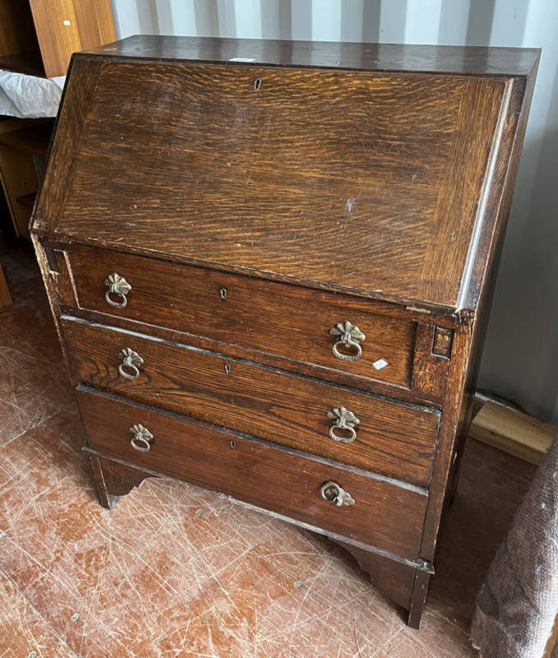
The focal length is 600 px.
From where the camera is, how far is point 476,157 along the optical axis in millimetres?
1012

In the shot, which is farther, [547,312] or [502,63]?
[547,312]

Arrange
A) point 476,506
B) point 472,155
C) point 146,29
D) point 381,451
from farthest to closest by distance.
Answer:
point 146,29
point 476,506
point 381,451
point 472,155

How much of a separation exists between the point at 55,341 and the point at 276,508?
1515mm

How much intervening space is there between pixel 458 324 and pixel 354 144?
377 mm

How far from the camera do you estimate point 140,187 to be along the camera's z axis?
123 centimetres

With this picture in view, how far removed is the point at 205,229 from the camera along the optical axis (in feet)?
3.83

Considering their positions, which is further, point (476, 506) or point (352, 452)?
point (476, 506)

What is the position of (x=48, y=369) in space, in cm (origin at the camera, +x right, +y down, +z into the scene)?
(-92, 16, 242)

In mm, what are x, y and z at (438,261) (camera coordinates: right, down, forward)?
(265, -113, 1003)

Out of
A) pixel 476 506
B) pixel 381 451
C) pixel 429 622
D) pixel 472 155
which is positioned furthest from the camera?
pixel 476 506

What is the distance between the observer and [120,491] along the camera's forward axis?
1749mm

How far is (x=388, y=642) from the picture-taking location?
4.77ft

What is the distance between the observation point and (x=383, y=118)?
42.5 inches

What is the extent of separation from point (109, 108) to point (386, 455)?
93 centimetres

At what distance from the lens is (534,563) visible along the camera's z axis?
1.17m

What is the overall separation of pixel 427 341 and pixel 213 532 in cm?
100

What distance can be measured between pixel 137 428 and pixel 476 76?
3.63 ft

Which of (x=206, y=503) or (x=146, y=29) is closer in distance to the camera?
(x=206, y=503)

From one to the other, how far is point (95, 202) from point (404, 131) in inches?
25.3

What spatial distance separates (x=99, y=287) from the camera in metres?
1.34

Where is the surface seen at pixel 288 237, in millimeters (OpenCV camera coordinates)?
(17, -168, 1104)

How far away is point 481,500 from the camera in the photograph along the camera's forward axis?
182cm
